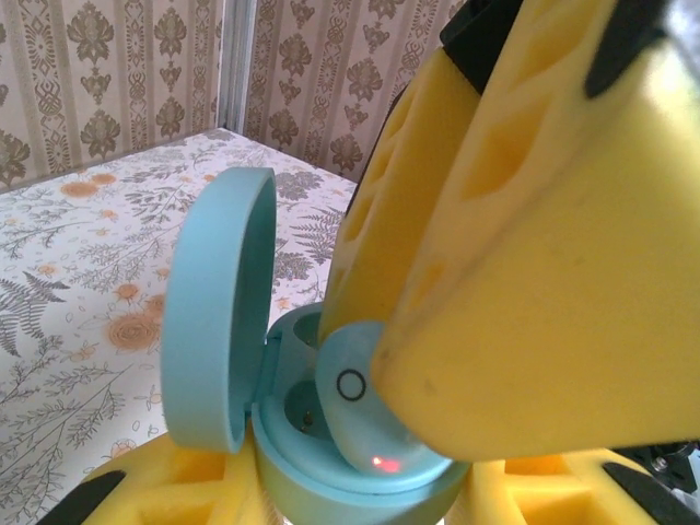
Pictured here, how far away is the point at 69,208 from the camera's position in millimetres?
504

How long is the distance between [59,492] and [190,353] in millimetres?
306

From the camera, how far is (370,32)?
0.703 metres

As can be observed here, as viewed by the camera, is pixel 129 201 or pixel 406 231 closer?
pixel 406 231

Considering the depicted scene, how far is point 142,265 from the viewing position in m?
0.457

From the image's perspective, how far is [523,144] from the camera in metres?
0.043

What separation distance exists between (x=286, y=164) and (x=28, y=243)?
0.415 m

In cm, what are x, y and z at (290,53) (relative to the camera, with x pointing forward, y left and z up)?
(77.4, 11.6, 38.4)

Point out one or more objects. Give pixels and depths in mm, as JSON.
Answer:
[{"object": "teal charging case", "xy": [328, 480], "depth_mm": 60}]

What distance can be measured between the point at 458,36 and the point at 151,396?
13.63 inches

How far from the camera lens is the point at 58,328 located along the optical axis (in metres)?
0.366

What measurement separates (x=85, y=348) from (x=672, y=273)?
0.417 m

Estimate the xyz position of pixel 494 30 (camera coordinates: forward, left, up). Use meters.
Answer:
(0.085, -0.028, 0.047)

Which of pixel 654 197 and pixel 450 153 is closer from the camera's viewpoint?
pixel 654 197

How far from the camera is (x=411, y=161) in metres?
0.077

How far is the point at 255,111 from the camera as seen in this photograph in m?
0.859

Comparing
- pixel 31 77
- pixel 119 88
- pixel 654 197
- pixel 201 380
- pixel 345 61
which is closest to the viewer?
pixel 654 197

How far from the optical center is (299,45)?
2.501 ft
